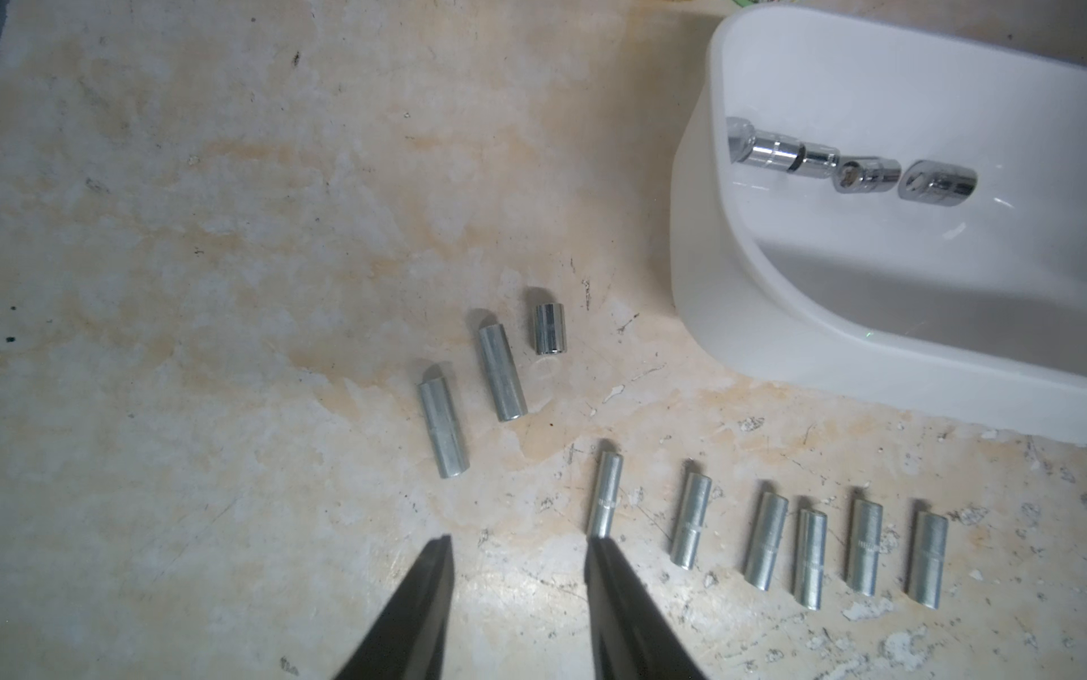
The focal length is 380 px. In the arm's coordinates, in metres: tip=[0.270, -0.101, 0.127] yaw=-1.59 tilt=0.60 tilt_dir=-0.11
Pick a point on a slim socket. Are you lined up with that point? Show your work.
Slim socket: pixel (771, 504)
Spot straight below the gripper: (517, 467)
Error right in the picture ≈ 0.139 m
Error up in the picture ≈ -0.018 m
Picture right, in the arm's axes = (cos(yaw), sin(yaw)) = (cos(-1.59), sin(-1.59)) = (-0.019, -1.000)
Picture up, in the arm's axes = (-sin(yaw), cos(yaw)) = (1.000, -0.019)
Move = error right × picture right + error up × picture up = 0.139 × (-0.019, -1.000) + (-0.018) × (1.000, -0.019) = (-0.021, -0.139) m
New position = tip + move = (0.270, -0.101) + (-0.021, -0.139) = (0.249, -0.240) m
Length of the move = √((-0.021)² + (-0.139)²) = 0.141 m
Lined up (within 0.02 m)? 0.141 ≥ 0.02, so no
